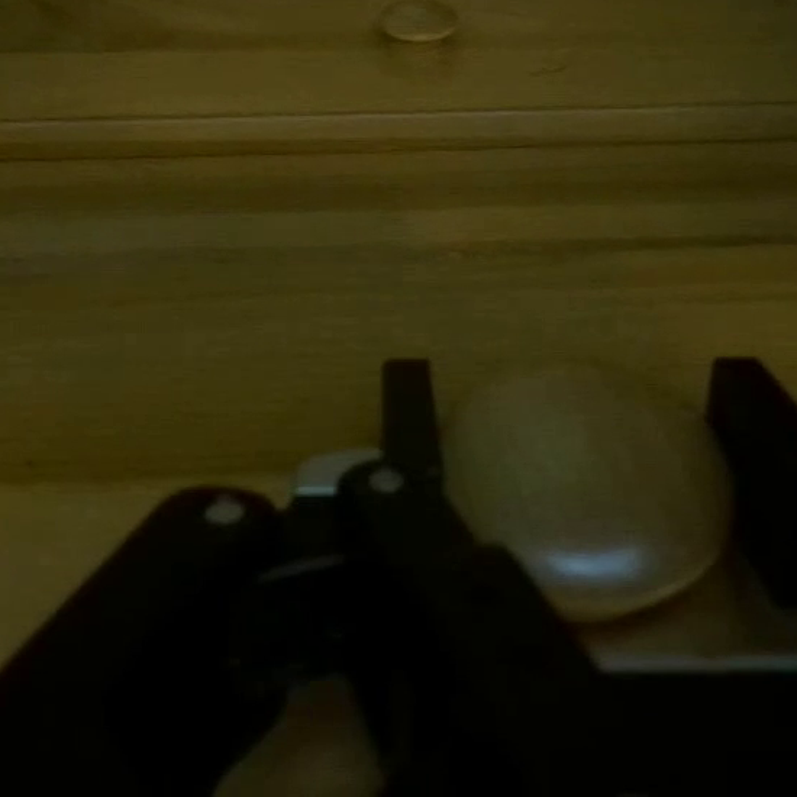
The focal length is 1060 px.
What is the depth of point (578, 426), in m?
0.17
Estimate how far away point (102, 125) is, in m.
0.53
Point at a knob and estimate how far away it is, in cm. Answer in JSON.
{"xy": [418, 18], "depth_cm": 60.3}
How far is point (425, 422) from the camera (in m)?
0.14
